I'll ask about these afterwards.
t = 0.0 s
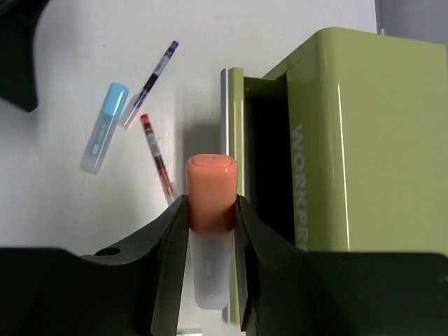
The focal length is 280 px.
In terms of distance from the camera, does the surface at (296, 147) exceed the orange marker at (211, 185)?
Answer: yep
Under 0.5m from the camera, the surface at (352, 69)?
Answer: yep
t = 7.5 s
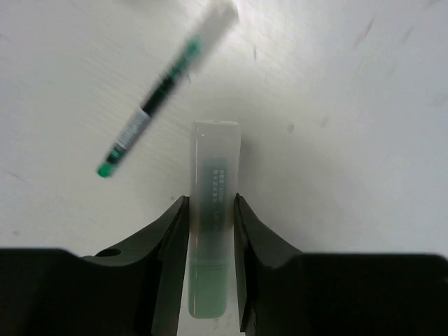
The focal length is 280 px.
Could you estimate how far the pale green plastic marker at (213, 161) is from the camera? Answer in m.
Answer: 0.131m
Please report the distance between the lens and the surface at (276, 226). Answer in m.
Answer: 0.198m
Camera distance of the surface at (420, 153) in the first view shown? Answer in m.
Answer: 0.242m
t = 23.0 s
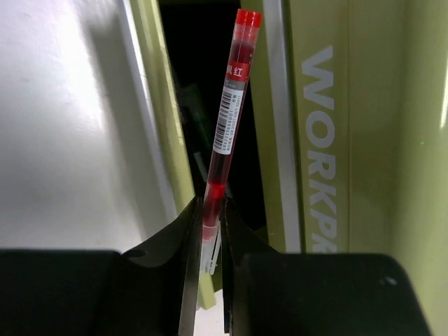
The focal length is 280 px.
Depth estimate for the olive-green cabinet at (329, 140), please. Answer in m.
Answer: 0.125m
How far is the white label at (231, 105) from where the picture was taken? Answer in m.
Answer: 0.117m
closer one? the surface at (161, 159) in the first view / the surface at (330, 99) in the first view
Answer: the surface at (330, 99) in the first view
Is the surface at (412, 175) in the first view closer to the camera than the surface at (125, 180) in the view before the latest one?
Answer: nope
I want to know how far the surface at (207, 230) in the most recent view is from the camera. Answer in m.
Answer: 0.142m
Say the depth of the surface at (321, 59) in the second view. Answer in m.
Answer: 0.159m
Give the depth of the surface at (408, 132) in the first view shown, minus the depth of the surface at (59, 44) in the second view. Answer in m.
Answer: 0.072m
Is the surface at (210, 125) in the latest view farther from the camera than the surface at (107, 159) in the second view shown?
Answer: yep
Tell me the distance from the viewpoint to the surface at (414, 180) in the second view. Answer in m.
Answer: 0.179m
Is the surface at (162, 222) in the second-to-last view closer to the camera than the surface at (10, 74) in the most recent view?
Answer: yep
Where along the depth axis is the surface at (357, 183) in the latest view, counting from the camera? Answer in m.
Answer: 0.120m
